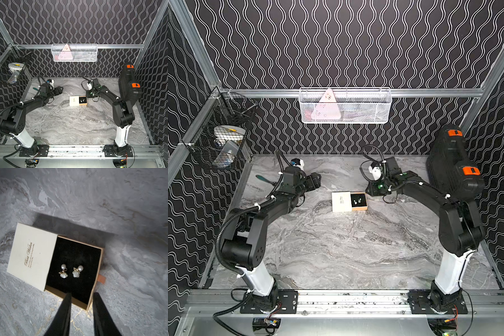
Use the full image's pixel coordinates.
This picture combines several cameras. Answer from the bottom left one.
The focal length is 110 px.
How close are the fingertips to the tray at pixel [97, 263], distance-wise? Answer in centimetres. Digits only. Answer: 7.3
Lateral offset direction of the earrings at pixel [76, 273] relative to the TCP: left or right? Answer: left
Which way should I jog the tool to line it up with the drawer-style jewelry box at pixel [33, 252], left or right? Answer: left
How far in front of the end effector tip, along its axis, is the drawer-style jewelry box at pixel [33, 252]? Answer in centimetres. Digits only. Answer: 9.1
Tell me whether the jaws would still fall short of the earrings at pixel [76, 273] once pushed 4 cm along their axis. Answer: yes
